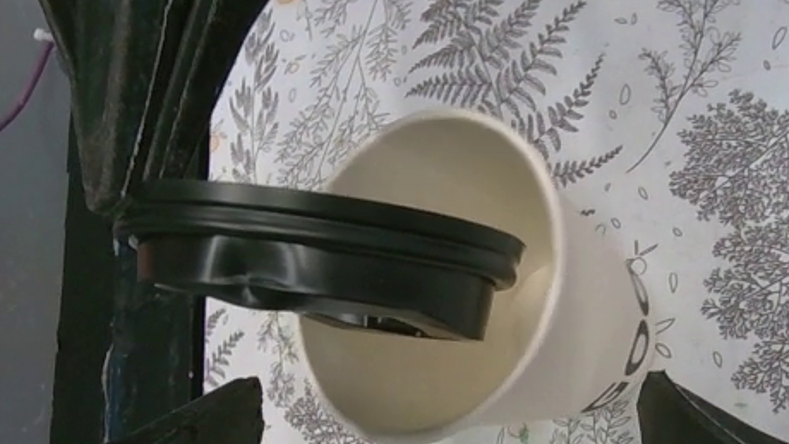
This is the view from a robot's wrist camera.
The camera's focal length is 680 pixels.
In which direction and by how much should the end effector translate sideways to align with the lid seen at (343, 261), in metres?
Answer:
0.019m left.
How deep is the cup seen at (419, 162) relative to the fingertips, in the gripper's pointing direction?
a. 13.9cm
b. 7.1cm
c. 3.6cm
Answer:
b
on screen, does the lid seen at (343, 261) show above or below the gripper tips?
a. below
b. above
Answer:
b
